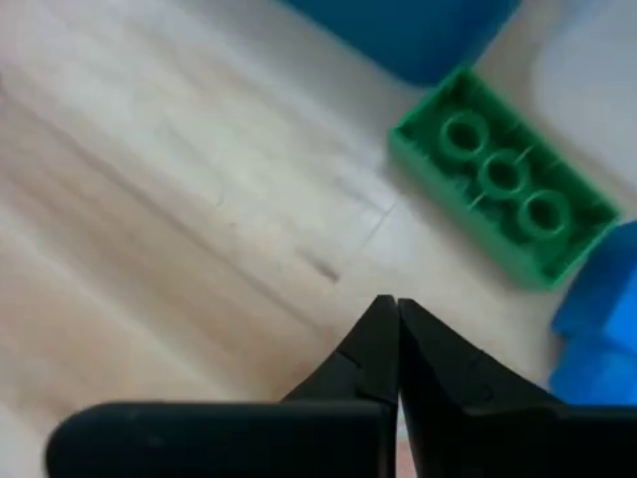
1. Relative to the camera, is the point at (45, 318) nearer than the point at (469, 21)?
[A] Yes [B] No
B
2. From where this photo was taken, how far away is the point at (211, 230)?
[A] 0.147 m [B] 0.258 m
A
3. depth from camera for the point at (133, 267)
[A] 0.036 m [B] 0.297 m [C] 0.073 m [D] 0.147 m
D
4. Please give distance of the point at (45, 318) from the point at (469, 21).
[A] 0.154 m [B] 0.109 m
A
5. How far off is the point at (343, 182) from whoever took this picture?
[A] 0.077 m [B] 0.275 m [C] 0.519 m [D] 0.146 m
D
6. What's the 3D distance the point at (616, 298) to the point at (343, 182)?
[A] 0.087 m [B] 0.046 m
A
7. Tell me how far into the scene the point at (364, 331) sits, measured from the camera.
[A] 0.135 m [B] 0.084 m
B
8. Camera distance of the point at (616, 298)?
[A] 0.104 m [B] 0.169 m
A
